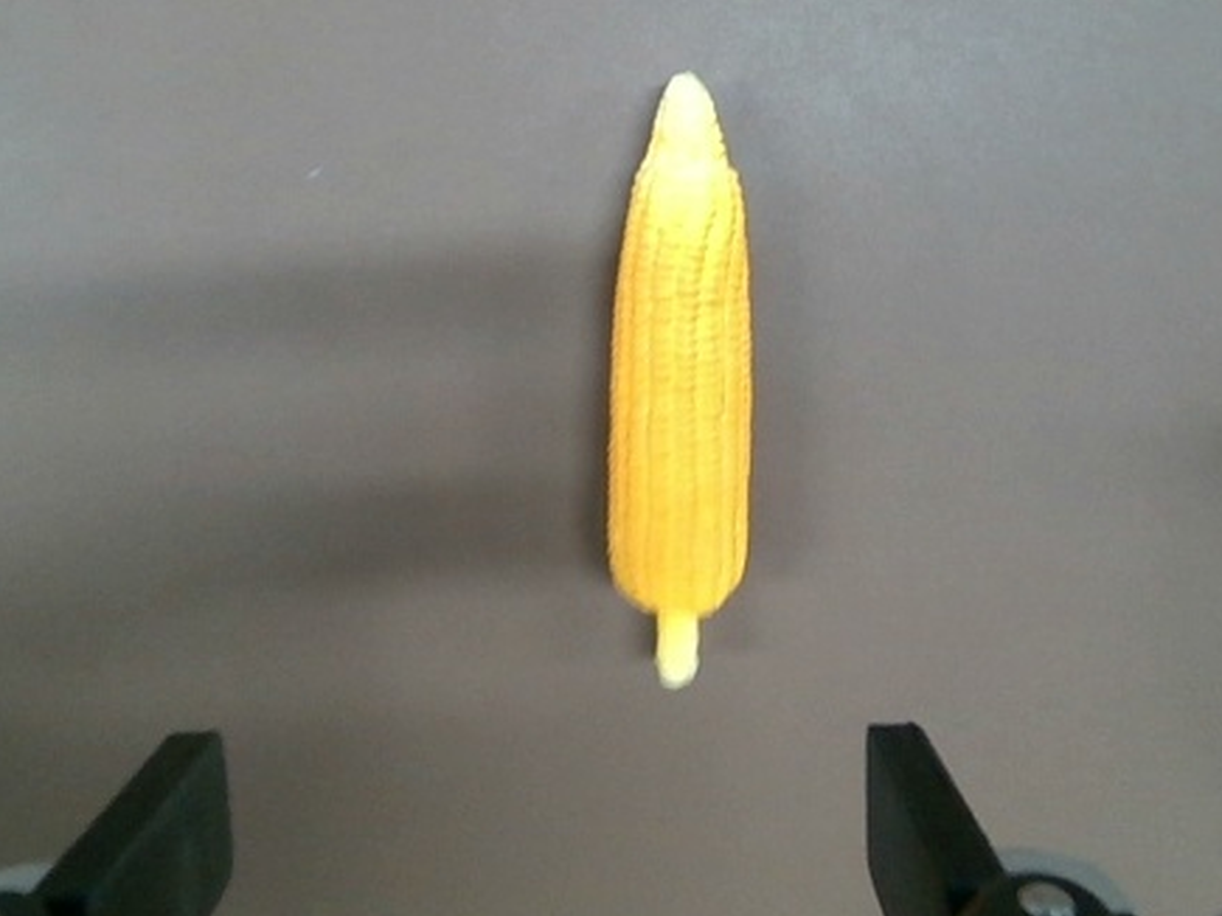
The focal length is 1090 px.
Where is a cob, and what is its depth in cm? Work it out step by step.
Pixel: (681, 366)
Opposite edges: (675, 687), (687, 74)
Apparent size = √((687 − 675)² + (687 − 74)²) = 613 px
Real size ≈ 21.6 cm
Depth = focal length × real size ÷ apparent size = 1090 × 21.6 ÷ 613 = 38.4 cm
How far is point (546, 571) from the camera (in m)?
0.41
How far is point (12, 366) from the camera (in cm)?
39.7
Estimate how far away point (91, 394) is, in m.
0.40
